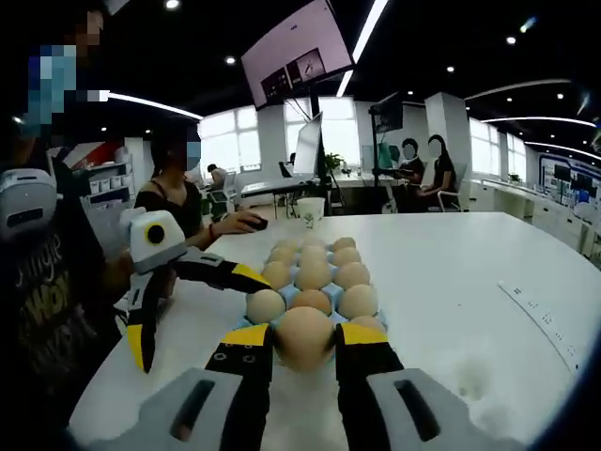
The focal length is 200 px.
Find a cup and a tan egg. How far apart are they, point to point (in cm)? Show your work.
Cup: at (310, 206), depth ≈ 48.0 cm
Tan egg: at (303, 331), depth ≈ 10.3 cm
Offset across the image ≈ 12.2 cm
Depth offset = 48.0 − 10.3 = 37.7 cm
Total distance = √(offset across the image² + depth offset²) = √(12.2² + 37.7²) = 39.6 cm
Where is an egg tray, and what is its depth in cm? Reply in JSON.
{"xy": [332, 290], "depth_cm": 20.6}
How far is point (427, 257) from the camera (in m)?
0.324
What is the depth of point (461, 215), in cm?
57.0
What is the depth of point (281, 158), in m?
4.420
